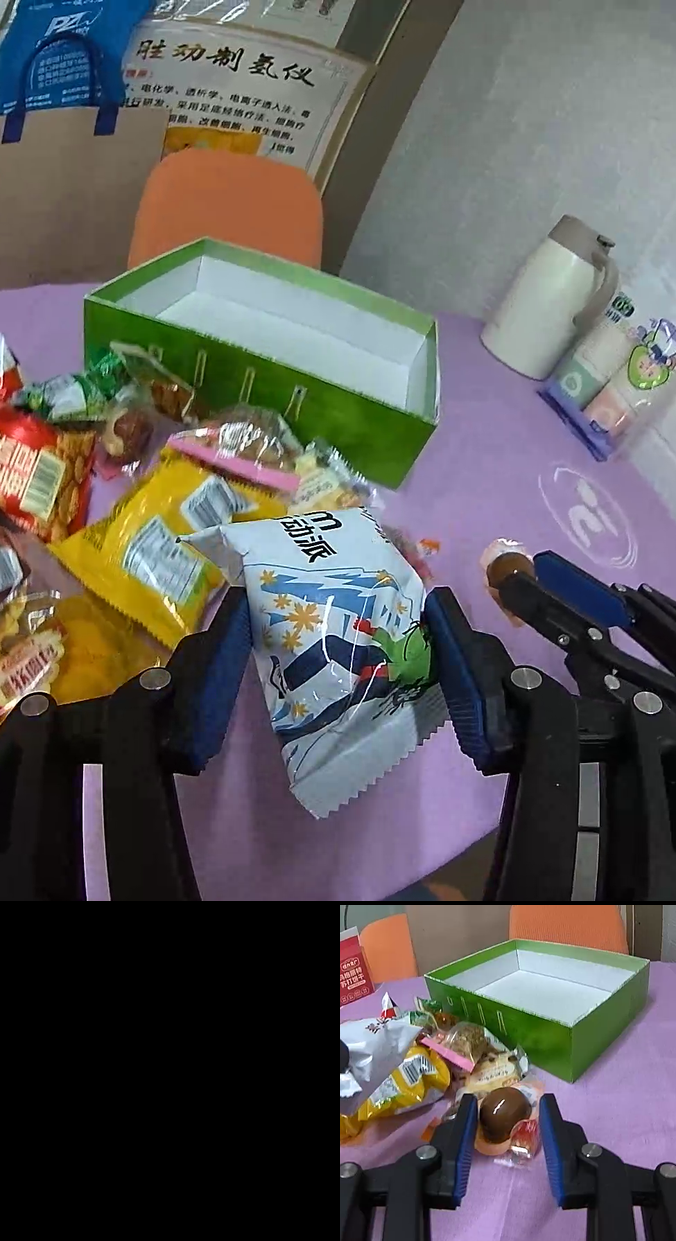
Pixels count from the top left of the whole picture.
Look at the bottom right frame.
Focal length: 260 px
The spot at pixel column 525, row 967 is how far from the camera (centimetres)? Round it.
49 centimetres
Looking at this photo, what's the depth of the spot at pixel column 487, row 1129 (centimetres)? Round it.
13 centimetres
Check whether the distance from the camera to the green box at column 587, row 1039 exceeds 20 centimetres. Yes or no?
Yes
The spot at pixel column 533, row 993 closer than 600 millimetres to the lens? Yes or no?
Yes
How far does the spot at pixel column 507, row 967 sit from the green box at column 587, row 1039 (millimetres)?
309 millimetres
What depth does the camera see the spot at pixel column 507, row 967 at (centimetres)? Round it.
49 centimetres
